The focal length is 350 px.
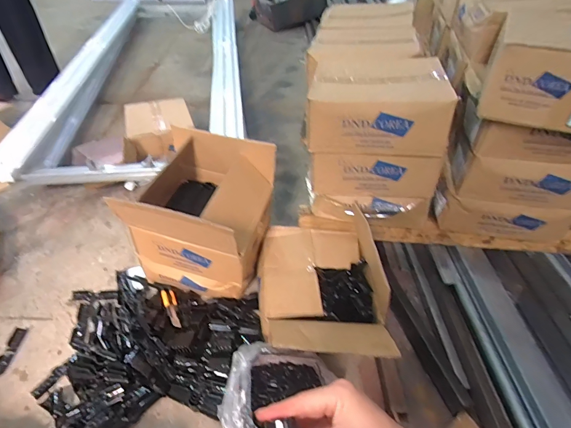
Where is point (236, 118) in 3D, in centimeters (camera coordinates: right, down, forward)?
(-19.9, -38.0, 140.6)

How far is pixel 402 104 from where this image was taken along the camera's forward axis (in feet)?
2.57

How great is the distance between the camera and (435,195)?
1.03 m

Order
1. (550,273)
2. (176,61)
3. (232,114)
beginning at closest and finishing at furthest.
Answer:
(550,273), (232,114), (176,61)

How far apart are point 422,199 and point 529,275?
41.9 cm

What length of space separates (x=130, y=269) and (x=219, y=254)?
1.320 feet

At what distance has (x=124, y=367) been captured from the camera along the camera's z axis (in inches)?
31.74

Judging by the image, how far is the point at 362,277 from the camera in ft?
3.18

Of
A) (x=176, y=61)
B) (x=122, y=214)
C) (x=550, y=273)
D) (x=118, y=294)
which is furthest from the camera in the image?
(x=176, y=61)

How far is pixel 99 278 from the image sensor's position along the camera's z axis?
3.403 feet

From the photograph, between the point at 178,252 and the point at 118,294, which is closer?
the point at 178,252

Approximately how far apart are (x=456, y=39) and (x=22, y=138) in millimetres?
1587

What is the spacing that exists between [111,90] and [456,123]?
1960 mm

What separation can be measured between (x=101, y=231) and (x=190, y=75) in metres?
1.25

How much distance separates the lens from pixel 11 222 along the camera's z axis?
3.956ft

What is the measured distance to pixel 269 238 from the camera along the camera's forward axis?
103.9 centimetres

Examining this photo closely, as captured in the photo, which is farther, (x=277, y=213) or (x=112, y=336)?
(x=277, y=213)

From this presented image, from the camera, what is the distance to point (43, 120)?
4.938 ft

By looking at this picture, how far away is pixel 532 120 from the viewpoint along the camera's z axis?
73.9cm

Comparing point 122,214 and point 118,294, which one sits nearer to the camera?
point 122,214

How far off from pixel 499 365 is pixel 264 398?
57.2 centimetres

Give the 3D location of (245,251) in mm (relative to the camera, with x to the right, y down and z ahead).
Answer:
(-105, 98, 914)

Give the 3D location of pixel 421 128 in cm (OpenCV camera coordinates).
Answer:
(29.6, -18.7, 80.6)
